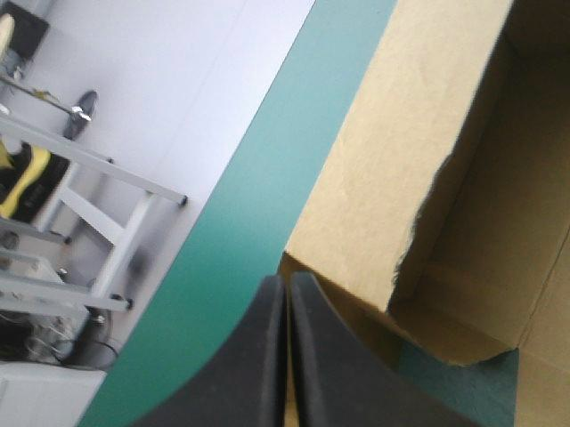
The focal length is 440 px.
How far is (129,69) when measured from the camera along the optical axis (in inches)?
112.26

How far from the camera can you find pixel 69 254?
6.694 ft

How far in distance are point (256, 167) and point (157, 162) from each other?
66.64 inches

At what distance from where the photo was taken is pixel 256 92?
1896 millimetres

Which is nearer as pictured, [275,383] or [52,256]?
[275,383]

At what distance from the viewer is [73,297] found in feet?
5.112

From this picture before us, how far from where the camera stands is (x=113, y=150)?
100.49 inches

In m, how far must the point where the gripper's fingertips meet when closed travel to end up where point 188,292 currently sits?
0.511

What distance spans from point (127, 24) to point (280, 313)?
136.40 inches

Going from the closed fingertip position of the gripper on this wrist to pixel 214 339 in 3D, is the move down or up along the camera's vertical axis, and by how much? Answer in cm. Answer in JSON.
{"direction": "down", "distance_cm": 15.0}

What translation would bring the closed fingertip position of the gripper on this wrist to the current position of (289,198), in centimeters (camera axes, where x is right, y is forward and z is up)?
(0.9, 42.7, 2.2)

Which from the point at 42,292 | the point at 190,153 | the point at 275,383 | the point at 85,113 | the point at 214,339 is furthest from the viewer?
the point at 85,113

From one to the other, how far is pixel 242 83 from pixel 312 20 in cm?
137.4

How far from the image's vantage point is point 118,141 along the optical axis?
100.61 inches

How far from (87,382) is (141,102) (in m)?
1.596

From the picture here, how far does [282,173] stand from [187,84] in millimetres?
1878

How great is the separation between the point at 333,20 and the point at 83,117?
114.94 inches

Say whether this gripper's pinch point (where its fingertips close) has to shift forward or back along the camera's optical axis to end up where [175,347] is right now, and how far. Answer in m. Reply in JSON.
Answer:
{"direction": "forward", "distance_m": 0.460}

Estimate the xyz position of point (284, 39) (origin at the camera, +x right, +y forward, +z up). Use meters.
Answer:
(0.013, 1.911, 0.659)

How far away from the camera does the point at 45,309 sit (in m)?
1.622

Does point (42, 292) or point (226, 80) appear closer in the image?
point (42, 292)

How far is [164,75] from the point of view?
2512 mm

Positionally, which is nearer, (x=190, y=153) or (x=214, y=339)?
(x=214, y=339)

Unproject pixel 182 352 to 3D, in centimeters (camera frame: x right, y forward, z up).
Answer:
(-12.7, 56.9, -20.8)

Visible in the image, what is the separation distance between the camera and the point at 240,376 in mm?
72

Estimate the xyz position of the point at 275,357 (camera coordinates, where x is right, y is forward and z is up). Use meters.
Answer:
(-0.001, 0.080, -0.030)

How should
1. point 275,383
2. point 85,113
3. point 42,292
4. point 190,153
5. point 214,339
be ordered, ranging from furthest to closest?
1. point 85,113
2. point 190,153
3. point 42,292
4. point 214,339
5. point 275,383
